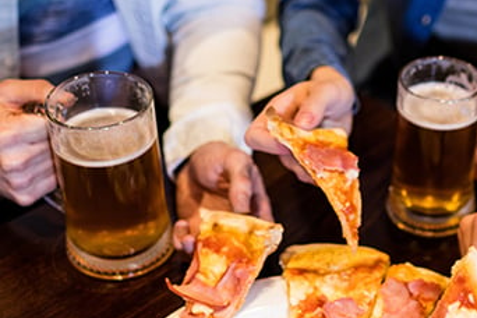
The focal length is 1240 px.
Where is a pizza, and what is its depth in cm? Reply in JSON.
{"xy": [221, 274], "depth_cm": 92.6}
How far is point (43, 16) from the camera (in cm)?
113.4
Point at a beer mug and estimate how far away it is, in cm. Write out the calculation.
Pixel: (109, 175)
Edge pixels: (95, 74), (126, 278)
Size in the image = sqrt((126 - 95)**2 + (278 - 74)**2) = 206 px
True size ~ 15.6 cm
Distance = focal length * true size / size in the image = 1240 * 15.6 / 206 = 93.9 cm
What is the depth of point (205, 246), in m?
0.94
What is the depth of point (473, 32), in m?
1.38
